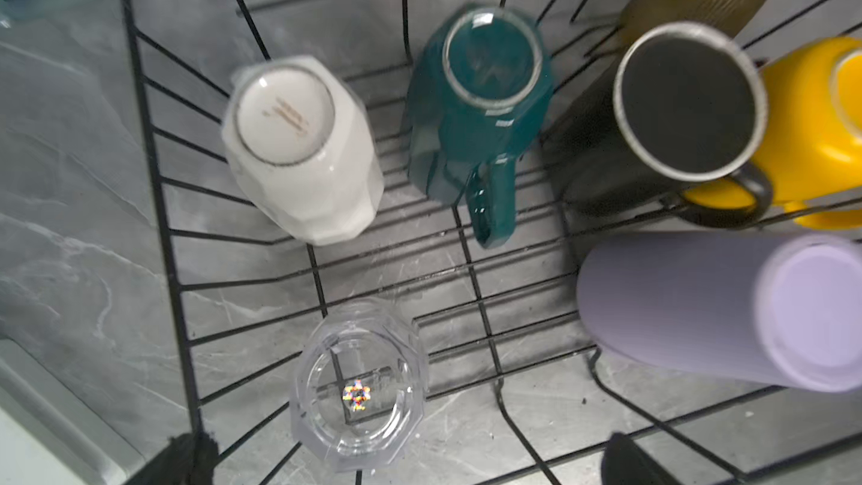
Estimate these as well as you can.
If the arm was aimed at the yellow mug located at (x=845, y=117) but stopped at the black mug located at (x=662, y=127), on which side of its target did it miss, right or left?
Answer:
Left
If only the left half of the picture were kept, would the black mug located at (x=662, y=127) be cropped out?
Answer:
Yes
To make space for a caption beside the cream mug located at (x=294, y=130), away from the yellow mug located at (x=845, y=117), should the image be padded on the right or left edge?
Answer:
Left
